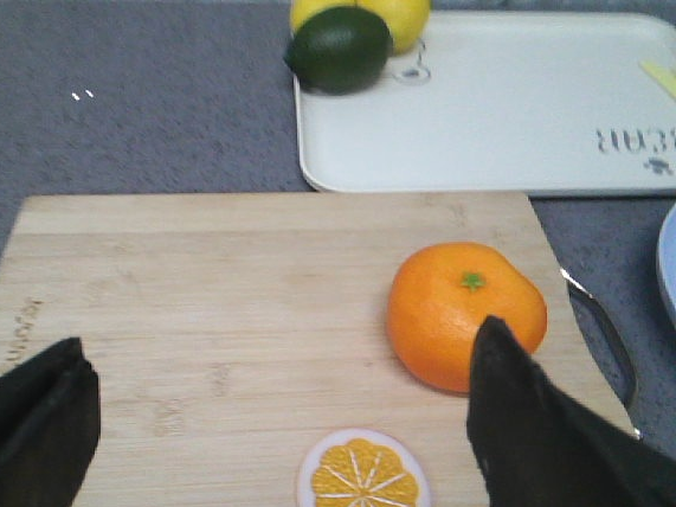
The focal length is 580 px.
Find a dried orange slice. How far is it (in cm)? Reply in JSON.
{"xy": [364, 496], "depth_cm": 25.4}
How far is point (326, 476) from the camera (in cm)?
26.0
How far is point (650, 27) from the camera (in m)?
0.58
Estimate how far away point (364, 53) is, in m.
0.46
